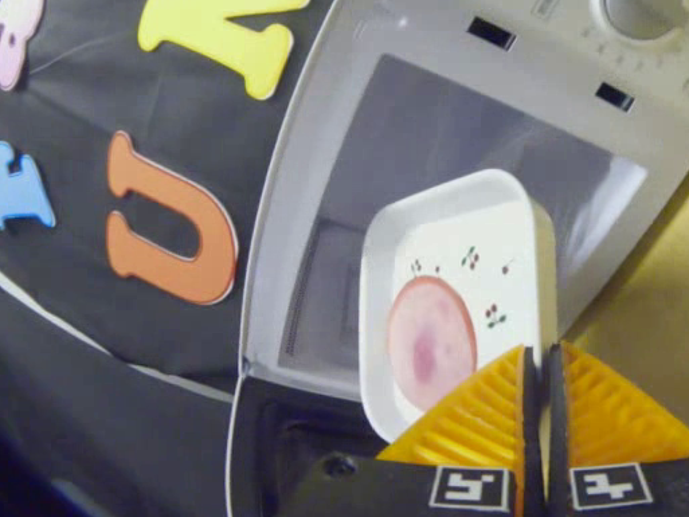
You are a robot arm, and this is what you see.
the surface at [554, 53]-to-surface at [658, 172] depth gap - 37mm.
depth to the surface at [648, 378] - 217mm.
the surface at [535, 357] distance from the surface at [599, 308] - 195mm.
larger camera distance the surface at [535, 357] or the surface at [598, 288] - The surface at [598, 288].
the surface at [599, 308] depth (from camera) - 282mm.
sensor-to-surface at [562, 406] distance - 100mm.
